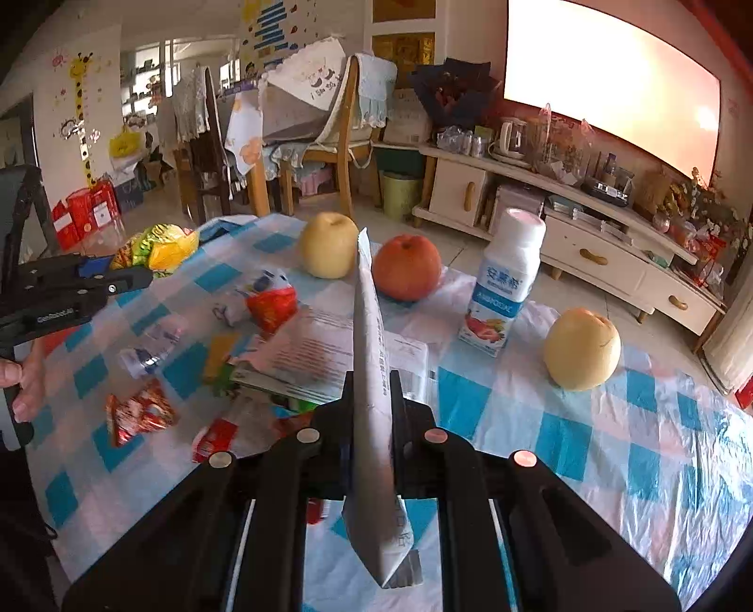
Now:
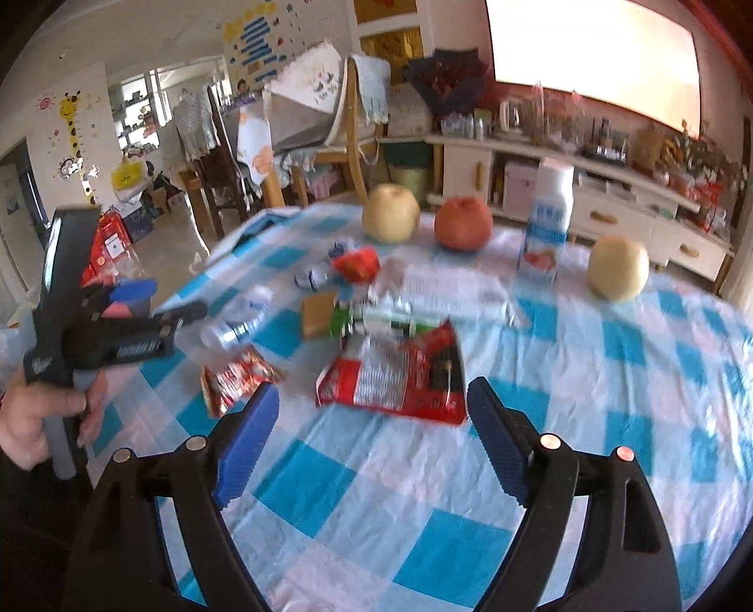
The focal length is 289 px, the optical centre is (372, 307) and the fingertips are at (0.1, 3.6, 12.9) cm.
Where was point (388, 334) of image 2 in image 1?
[269, 405]
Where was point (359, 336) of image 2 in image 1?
[242, 400]
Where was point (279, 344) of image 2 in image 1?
[181, 382]
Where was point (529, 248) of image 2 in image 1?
[472, 314]
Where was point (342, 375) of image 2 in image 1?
[218, 438]
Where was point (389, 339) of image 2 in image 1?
[269, 410]
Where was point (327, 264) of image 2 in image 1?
[244, 300]
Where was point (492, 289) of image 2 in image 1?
[413, 362]
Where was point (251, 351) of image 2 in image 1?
[151, 388]
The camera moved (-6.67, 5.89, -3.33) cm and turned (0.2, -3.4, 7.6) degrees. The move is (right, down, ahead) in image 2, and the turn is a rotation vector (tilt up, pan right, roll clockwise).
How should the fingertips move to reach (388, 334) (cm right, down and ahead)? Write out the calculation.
In image 1: (269, 405)
Lens distortion: too large to triangulate
Depth by eye ≈ 22.7 cm
Right of the camera = (x − centre x) × depth ÷ focal length = (388 − 372) × 22.7 ÷ 289 = 1.3 cm
Down from the camera = (y − centre y) × depth ÷ focal length = (334 − 307) × 22.7 ÷ 289 = 2.1 cm
Offset = (right, down, depth) − fingertips = (1.3, 2.1, 22.7) − (0.1, 3.6, 12.9) = (1.2, -1.5, 9.8) cm
If I closed now, would that point be between the fingertips? no
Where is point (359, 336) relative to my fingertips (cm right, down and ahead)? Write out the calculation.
In image 1: (242, 400)
Lens distortion: too large to triangulate
Depth by eye ≈ 23.1 cm
Right of the camera = (x − centre x) × depth ÷ focal length = (359 − 372) × 23.1 ÷ 289 = -1.0 cm
Down from the camera = (y − centre y) × depth ÷ focal length = (336 − 307) × 23.1 ÷ 289 = 2.3 cm
Offset = (right, down, depth) − fingertips = (-1.0, 2.3, 23.1) − (0.1, 3.6, 12.9) = (-1.1, -1.3, 10.2) cm
If I closed now, would that point be between the fingertips? no
